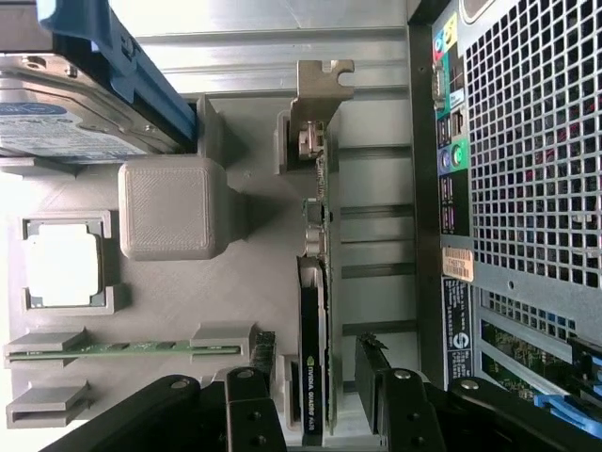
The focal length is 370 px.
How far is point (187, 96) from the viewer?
0.203 metres

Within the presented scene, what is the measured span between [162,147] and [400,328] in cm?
18.9

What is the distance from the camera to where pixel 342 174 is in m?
0.251

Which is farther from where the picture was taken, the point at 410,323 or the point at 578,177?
the point at 410,323

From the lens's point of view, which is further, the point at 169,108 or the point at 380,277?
the point at 380,277

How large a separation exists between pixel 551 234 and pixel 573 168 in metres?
0.026

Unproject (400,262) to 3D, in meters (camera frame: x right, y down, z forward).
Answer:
(0.068, 0.022, 0.253)

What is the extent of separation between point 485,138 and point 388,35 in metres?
0.117

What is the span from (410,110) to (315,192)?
80mm

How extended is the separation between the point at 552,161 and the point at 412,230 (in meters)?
0.121

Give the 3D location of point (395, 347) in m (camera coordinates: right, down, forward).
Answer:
(0.065, 0.081, 0.254)

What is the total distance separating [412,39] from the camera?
0.233 m

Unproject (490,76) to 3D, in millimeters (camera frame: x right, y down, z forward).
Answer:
(90, -73, 174)

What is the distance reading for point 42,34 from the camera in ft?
0.295

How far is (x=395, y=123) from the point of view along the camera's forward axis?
0.250m

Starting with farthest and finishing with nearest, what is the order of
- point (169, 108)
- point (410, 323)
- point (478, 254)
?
point (410, 323) > point (478, 254) > point (169, 108)

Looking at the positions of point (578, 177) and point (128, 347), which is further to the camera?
point (128, 347)

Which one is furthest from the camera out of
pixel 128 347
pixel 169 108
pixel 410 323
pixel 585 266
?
pixel 410 323

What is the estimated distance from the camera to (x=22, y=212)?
238 mm

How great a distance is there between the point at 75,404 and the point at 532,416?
25.2cm

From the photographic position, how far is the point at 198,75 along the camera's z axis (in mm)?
246

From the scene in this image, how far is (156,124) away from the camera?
0.156 metres

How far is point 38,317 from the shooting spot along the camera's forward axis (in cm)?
23.8
